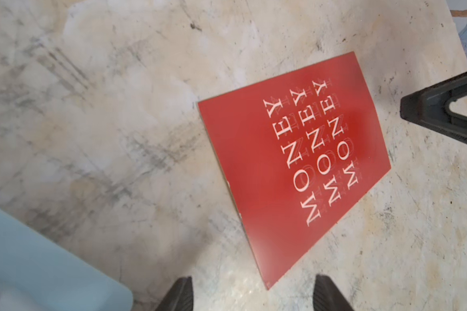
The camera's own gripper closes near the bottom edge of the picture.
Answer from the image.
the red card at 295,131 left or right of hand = right
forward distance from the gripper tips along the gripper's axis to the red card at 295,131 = 3.3 inches
